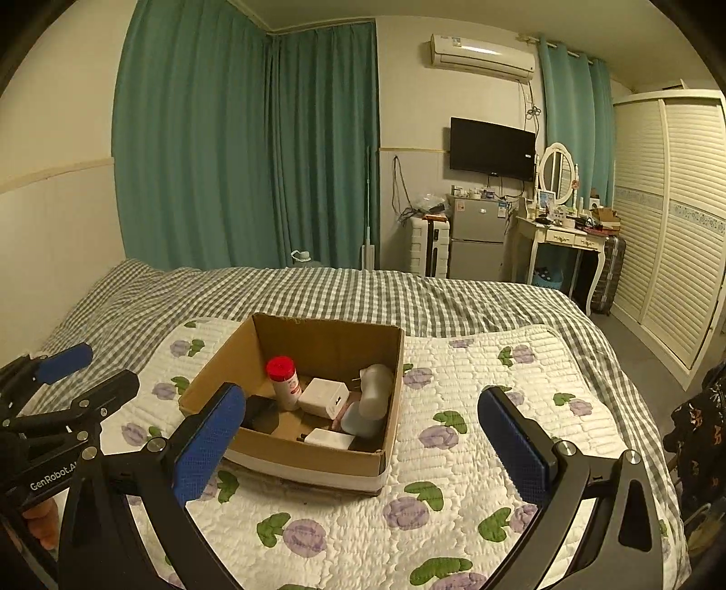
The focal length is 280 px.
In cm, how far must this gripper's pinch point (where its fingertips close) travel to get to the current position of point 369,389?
19.6

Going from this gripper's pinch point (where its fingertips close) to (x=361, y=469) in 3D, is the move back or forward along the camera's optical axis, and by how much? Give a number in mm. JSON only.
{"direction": "forward", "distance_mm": 88}

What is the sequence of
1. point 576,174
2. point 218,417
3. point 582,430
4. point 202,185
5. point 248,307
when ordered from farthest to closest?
point 576,174, point 202,185, point 248,307, point 582,430, point 218,417

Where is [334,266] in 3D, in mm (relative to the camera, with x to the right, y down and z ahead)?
(-256, -344, 2492)

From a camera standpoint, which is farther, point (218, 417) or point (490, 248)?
point (490, 248)

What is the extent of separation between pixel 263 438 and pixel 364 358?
19.8 cm

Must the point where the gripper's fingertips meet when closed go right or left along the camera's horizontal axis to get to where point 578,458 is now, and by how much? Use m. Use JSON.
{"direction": "right", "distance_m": 0.060}

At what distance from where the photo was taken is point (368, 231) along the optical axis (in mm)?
2326

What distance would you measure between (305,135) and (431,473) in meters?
2.461

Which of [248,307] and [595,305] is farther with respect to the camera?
[595,305]

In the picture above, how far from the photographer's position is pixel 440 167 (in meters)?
1.968

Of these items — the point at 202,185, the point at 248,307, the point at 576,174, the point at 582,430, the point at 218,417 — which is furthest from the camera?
the point at 576,174

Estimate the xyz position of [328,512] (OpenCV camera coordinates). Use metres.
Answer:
(-0.037, 0.220, 0.236)

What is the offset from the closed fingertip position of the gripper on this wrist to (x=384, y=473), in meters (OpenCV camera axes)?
(0.019, 0.120, 0.098)

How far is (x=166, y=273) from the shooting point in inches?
30.81

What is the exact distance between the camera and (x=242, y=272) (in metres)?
0.729

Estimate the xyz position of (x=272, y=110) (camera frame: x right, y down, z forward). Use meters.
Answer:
(-0.764, -1.650, 1.876)

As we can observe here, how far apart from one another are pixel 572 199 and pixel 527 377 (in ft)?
7.523

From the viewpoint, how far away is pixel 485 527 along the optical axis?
0.186 meters

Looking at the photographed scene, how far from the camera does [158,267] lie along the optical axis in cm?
108.8

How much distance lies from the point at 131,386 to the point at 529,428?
0.204 meters

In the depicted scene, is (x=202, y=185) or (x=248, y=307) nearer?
(x=248, y=307)

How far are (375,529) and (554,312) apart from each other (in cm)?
51.2

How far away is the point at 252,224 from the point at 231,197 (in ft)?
1.119

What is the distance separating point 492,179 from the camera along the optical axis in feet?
6.301

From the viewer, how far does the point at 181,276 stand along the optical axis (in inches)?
29.04

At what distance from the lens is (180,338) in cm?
45.1
